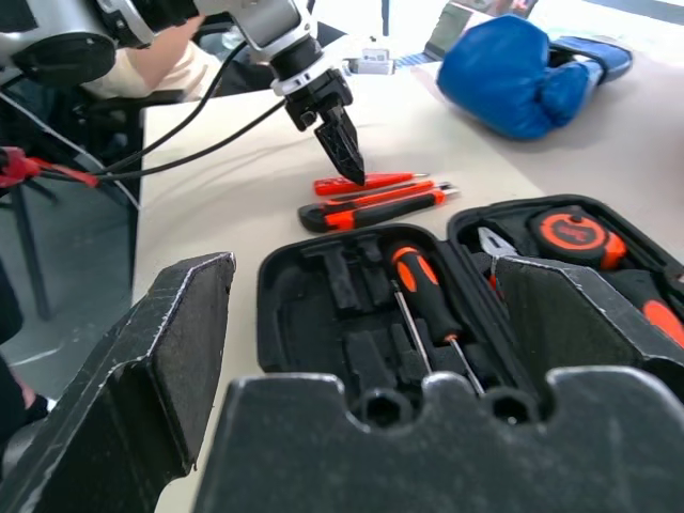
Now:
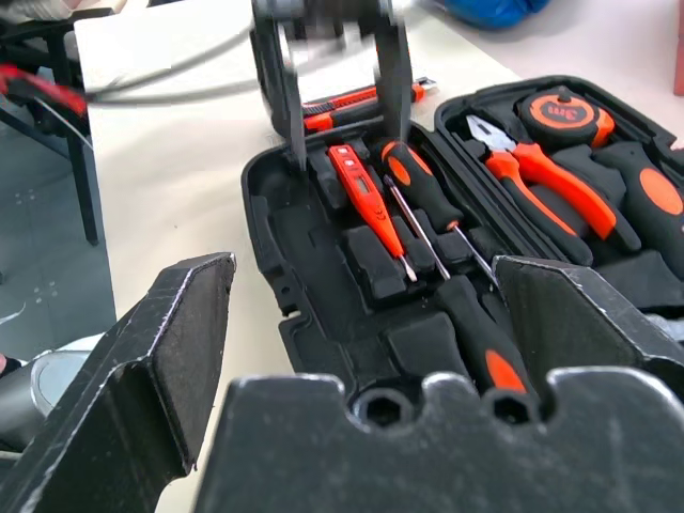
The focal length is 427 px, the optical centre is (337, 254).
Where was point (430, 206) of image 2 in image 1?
[431, 316]
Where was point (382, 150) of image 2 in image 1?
[393, 254]
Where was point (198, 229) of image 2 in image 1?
hidden
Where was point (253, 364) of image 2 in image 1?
hidden
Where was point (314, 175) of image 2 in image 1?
[327, 273]
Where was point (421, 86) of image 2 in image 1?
[442, 190]
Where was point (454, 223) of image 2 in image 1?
[452, 337]
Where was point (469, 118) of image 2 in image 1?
[481, 229]
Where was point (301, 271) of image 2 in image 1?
[299, 369]
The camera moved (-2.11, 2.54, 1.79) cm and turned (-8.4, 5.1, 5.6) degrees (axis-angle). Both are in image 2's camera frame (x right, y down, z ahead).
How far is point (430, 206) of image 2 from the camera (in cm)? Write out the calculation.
In image 1: (431, 316)
Lens distortion: small
Without the rotation = (431, 316) rotated by (8.4, -5.1, -5.6) degrees = (394, 245)
Disparity in y = 245 - 206 = 39 px
Pixels from centre = 245 - 254 = -9 px
Depth = (focal length * move down - pixels from centre * move ahead) / disparity = (427 * 2.54 - (-9) * 1.79) / 39 = (1084.58 - (-16.11)) / 39 = 1100.69 / 39 = 28.2 cm
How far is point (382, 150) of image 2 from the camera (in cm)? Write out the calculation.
In image 1: (393, 254)
Lens distortion: small
Without the rotation = (393, 254) rotated by (8.4, -5.1, -5.6) degrees = (352, 188)
Disparity in y = 188 - 150 = 38 px
Pixels from centre = 188 - 254 = -66 px
Depth = (focal length * move down - pixels from centre * move ahead) / disparity = (427 * 2.54 - (-66) * 1.79) / 38 = (1084.58 - (-118.14)) / 38 = 1202.72 / 38 = 31.7 cm
